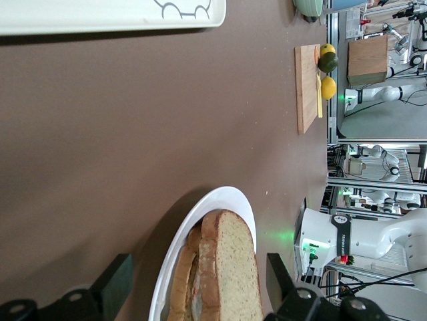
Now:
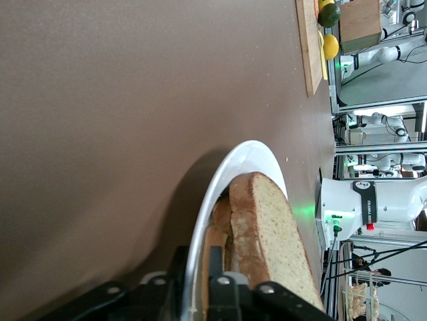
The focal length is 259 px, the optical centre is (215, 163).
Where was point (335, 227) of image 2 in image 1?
[311, 254]
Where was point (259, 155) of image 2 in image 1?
[232, 196]
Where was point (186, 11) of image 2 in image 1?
[187, 91]
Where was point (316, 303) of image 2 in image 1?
[258, 315]
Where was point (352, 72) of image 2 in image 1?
[355, 106]
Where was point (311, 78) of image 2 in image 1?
[303, 119]
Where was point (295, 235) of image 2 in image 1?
[251, 260]
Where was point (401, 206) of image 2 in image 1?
[371, 243]
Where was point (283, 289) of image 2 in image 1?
on the gripper
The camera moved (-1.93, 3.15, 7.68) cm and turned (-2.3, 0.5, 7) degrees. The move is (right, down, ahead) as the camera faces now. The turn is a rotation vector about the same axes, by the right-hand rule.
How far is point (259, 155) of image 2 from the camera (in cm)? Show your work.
Same point in image 1: (232, 196)
Lens distortion: small
Without the rotation = (232, 196) rotated by (2.3, -0.5, -7) degrees = (233, 183)
Shift in y = 183 - 155 = 28 px
Pixels from centre = 183 - 163 = 20 px
Depth = (focal length * move down - pixels from centre * move ahead) / shift = (259 * 3.15 - 20 * 7.68) / 28 = (815.85 - 153.6) / 28 = 662.25 / 28 = 23.7 cm
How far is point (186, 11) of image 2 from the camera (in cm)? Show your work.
Same point in image 1: (187, 91)
Lens distortion: small
Without the rotation = (187, 91) rotated by (2.3, -0.5, -7) degrees = (175, 84)
Shift in y = 84 - 11 = 73 px
Pixels from centre = 84 - 163 = -79 px
Depth = (focal length * move down - pixels from centre * move ahead) / shift = (259 * 3.15 - (-79) * 7.68) / 73 = (815.85 - (-606.72)) / 73 = 1422.57 / 73 = 19.5 cm
